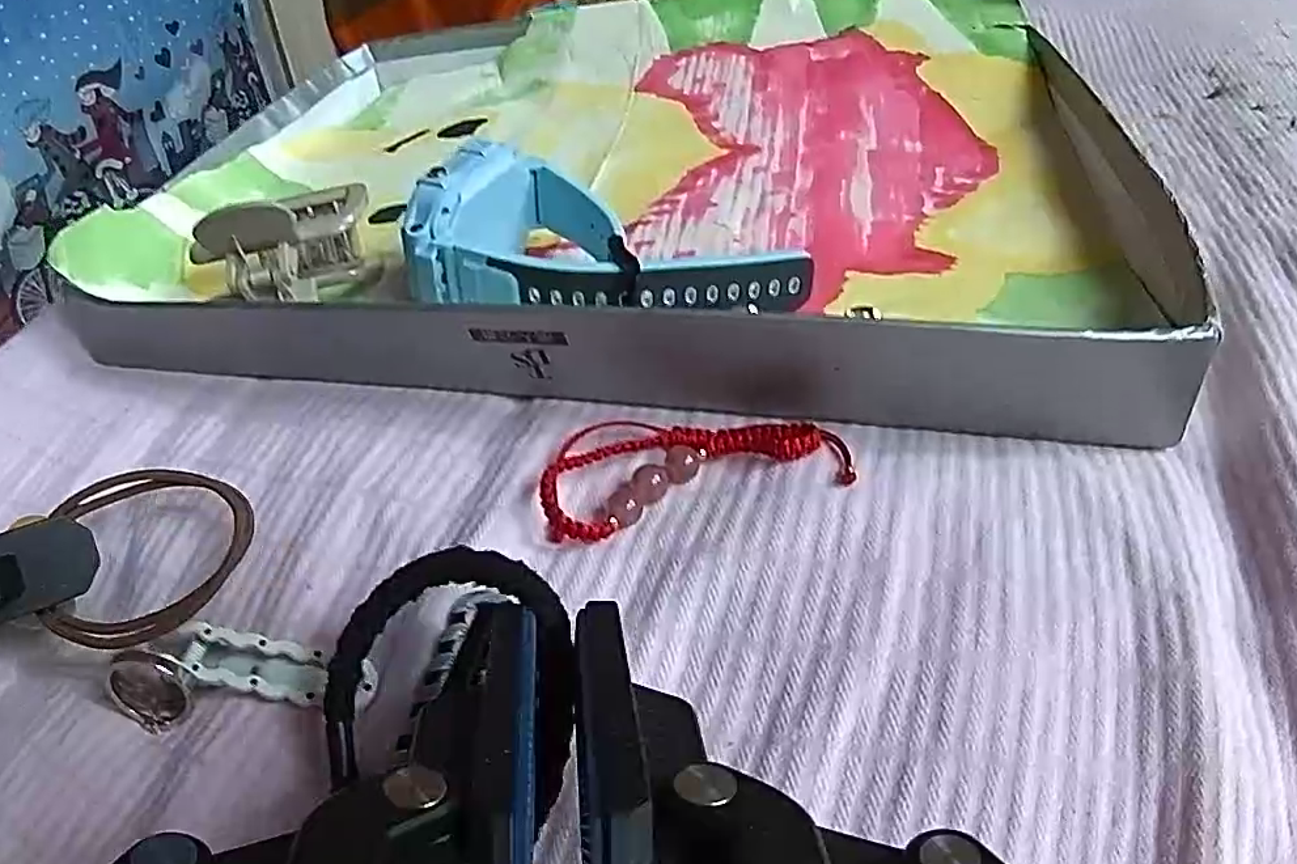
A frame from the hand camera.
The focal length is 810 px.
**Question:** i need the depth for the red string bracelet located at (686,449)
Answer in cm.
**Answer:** Around 17.3cm.

